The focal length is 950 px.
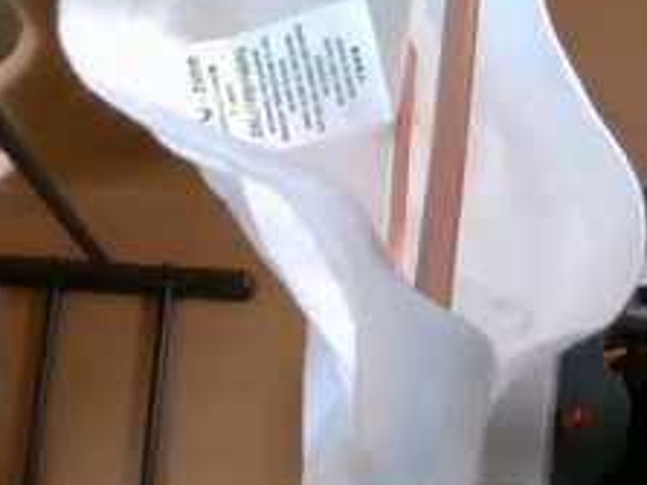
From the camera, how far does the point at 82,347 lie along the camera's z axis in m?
1.320

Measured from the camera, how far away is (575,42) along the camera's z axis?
58.29 inches

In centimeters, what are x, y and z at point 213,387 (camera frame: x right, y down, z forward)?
(-15.4, 20.3, 129.1)

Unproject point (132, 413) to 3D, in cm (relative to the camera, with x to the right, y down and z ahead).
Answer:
(-26.8, 24.0, 128.3)

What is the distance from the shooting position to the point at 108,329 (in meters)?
1.326

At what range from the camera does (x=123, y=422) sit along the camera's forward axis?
1.281 meters

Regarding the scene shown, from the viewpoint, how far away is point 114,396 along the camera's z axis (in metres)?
1.293

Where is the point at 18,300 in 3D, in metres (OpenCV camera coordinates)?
(-0.444, 0.085, 1.344)

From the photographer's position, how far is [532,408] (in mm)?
1041

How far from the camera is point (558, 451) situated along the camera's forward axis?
1028mm

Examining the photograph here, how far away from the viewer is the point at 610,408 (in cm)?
104.2

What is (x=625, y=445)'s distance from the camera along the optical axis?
3.394 ft
